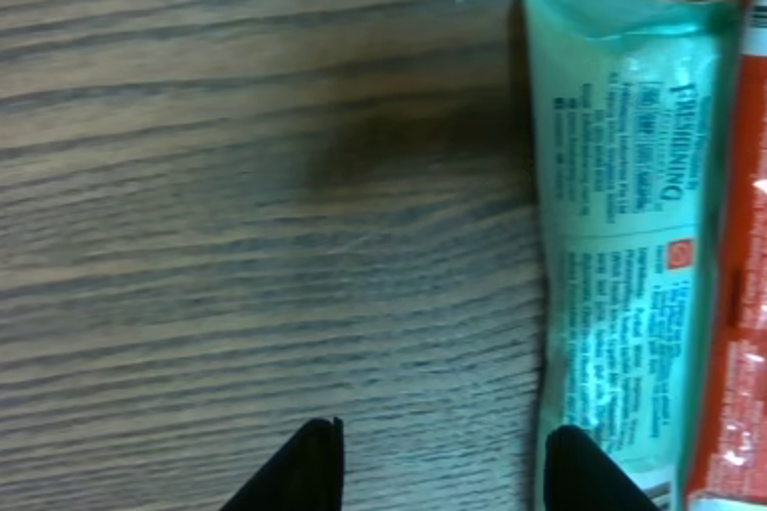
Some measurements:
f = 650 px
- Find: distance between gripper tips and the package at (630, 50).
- Something like 0.067m.
